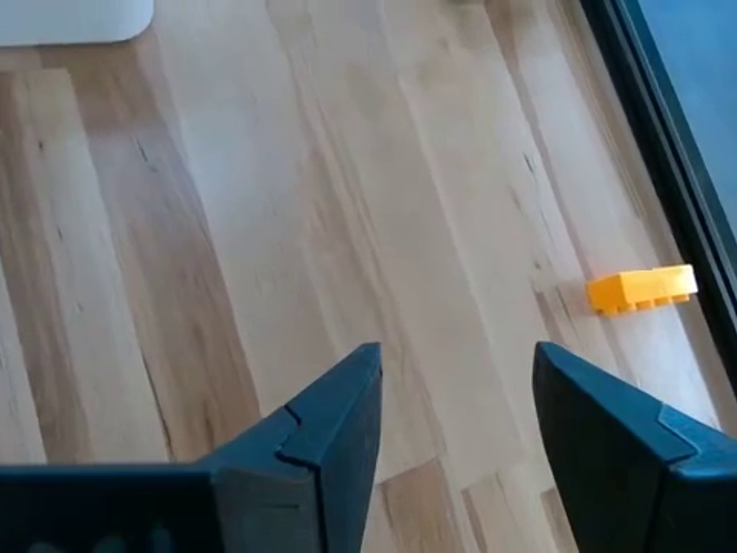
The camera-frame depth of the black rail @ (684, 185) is 34.9cm.
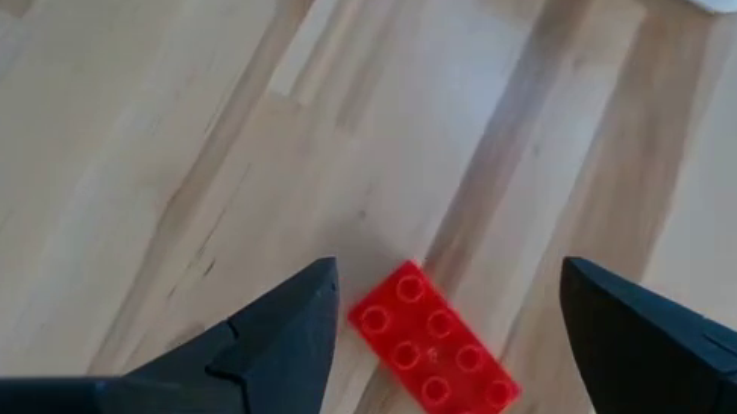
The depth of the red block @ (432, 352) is 17.3cm.
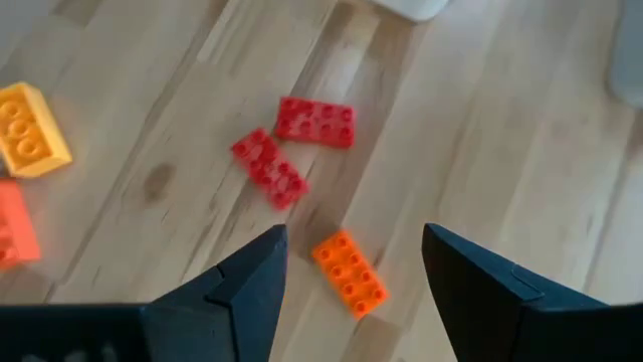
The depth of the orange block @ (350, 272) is 25.1cm.
